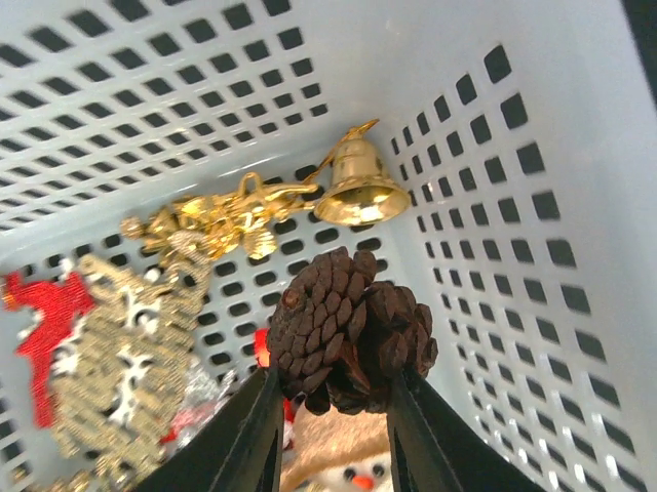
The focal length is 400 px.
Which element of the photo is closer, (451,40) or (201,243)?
(451,40)

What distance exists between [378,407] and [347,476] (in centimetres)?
9.8

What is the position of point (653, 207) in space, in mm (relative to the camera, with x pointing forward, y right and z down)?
(66, 55, -7)

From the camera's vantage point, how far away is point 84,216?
0.578 ft

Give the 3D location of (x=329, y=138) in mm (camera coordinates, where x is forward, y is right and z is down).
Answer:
(164, 2, -44)

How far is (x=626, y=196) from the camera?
2.70 inches

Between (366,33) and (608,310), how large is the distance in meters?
0.091

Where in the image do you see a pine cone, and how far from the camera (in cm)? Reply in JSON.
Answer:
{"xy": [349, 328], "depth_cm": 9.1}

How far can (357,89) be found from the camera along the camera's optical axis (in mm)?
139

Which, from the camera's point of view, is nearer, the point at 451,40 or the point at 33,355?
the point at 451,40

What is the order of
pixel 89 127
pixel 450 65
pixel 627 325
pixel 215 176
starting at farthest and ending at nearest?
pixel 215 176
pixel 89 127
pixel 450 65
pixel 627 325

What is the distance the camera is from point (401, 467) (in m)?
0.081

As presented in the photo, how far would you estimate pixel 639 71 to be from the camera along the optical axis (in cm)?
6.3

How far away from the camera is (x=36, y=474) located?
18.5cm

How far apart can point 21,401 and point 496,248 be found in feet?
0.714

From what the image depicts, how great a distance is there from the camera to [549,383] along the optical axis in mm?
106

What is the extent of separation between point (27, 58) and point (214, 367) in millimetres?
133

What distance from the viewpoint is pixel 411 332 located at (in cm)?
9.5
